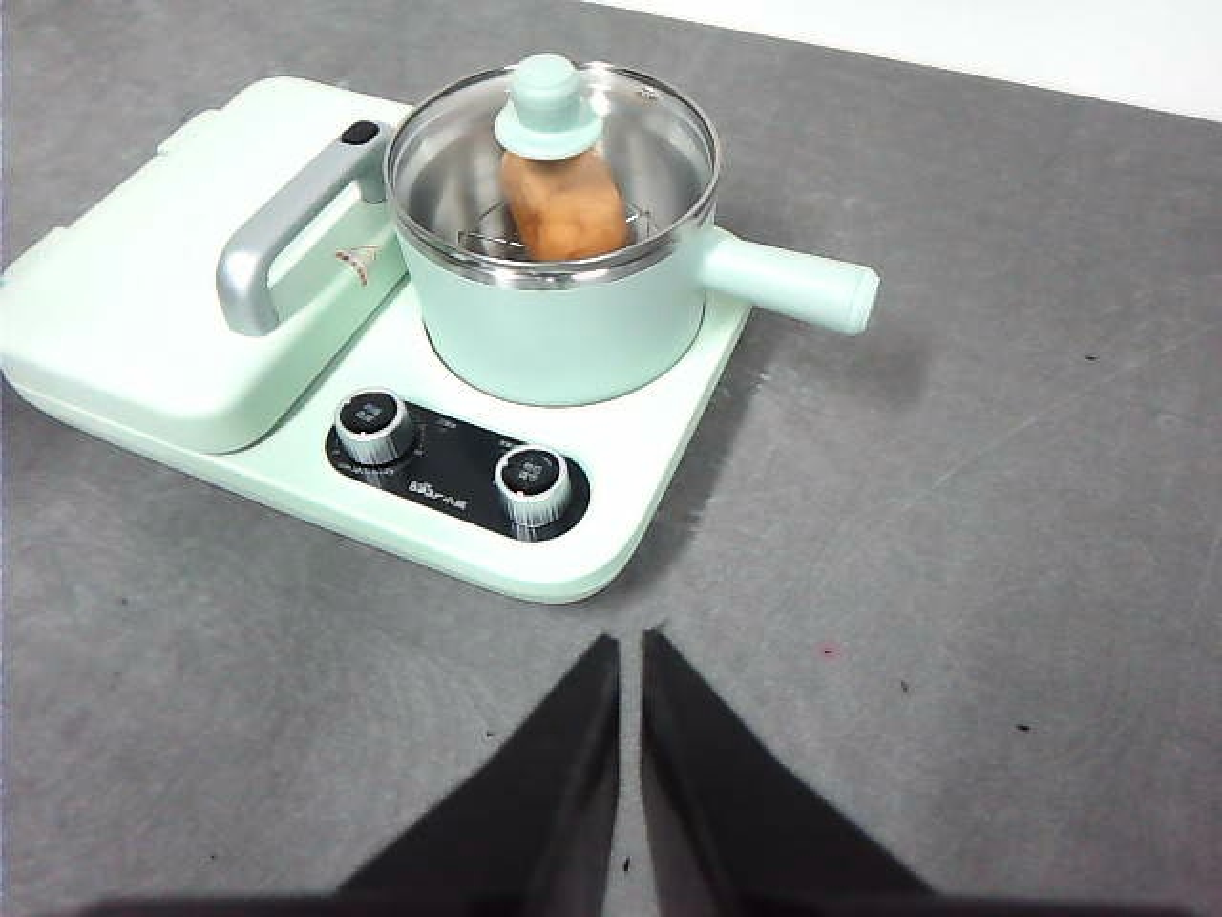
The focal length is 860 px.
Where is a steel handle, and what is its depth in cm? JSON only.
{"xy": [247, 266], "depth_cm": 39.4}
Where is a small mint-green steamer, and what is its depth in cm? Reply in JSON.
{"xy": [556, 316], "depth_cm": 37.9}
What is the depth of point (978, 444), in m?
0.481
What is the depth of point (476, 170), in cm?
43.8
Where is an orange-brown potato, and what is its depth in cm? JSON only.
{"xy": [564, 213], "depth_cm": 39.8}
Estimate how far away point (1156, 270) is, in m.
0.561
